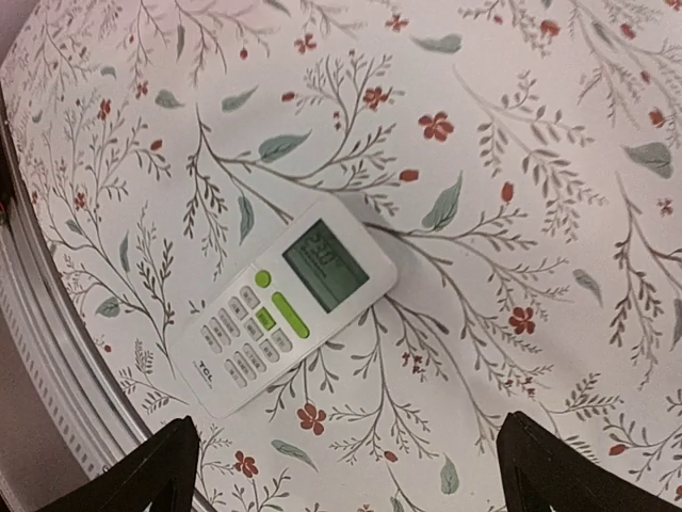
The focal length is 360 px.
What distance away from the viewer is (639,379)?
14.0 centimetres

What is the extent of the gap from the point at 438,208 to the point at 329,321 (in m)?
0.07

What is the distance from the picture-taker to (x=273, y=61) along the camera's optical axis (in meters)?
0.20

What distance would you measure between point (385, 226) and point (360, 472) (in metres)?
0.14

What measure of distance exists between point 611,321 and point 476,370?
0.246ft

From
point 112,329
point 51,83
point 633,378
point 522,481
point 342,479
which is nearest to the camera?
point 522,481

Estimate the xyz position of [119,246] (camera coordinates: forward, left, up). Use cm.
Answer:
(22.7, 15.9, 0.5)

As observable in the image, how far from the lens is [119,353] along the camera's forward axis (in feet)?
0.75

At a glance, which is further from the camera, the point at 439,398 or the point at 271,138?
the point at 271,138

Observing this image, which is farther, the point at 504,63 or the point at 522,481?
the point at 504,63

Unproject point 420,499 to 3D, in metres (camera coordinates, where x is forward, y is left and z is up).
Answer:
(0.171, -0.044, -0.139)

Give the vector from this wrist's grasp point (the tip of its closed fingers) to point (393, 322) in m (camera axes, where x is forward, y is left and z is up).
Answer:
(0.083, -0.024, 0.019)

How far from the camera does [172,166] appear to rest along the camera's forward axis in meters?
0.21

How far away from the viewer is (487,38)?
0.533 ft

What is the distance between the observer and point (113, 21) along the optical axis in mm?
242

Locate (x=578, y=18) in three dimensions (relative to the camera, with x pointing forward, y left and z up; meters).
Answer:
(0.147, -0.134, 0.135)

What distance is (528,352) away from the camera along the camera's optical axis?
0.520 feet

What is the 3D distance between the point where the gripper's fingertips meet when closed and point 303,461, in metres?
0.12

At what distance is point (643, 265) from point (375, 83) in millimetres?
170

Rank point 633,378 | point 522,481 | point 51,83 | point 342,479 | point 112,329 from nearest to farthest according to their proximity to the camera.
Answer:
1. point 522,481
2. point 633,378
3. point 342,479
4. point 112,329
5. point 51,83

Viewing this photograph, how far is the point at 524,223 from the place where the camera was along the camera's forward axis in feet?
0.52

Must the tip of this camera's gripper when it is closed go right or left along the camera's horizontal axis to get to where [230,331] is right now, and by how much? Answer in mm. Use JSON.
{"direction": "left", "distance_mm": 60}

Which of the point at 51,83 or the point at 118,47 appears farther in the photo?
the point at 51,83

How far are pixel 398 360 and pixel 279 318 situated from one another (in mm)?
62

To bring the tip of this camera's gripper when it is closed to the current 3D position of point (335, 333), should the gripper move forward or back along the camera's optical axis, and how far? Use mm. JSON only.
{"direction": "forward", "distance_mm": 75}

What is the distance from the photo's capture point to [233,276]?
7.89 inches

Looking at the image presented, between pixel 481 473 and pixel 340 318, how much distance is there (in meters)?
0.12
